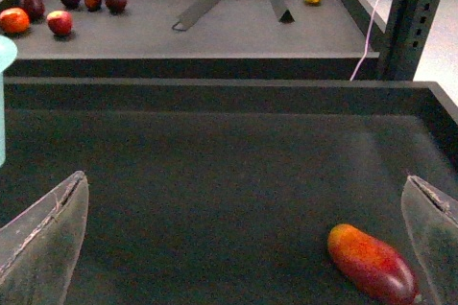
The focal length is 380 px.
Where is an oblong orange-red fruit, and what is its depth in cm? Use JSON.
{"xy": [372, 263], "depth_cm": 46.8}
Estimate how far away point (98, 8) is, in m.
1.372
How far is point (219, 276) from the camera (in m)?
0.509
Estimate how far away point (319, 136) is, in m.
0.752
